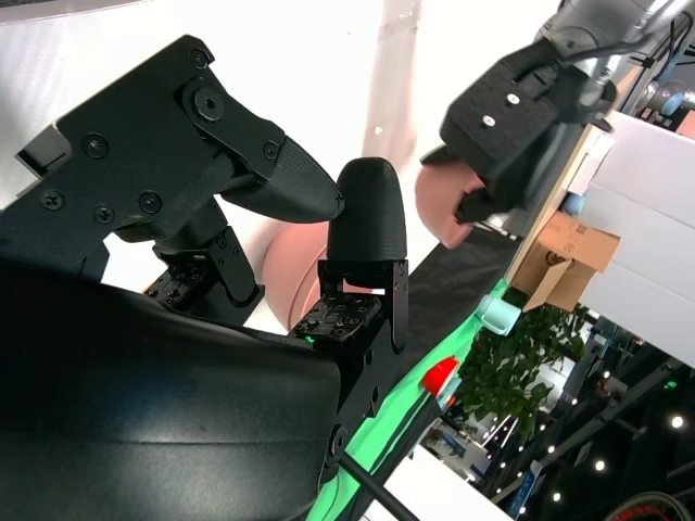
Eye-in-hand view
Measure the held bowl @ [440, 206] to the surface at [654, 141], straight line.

Looks like 1.70 m.

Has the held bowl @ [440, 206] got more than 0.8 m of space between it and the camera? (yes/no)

No

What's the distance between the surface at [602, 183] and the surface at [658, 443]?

They're about 4.26 m apart.

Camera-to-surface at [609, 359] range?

Approximately 5.07 m.

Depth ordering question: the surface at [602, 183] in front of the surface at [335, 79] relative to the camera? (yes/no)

No

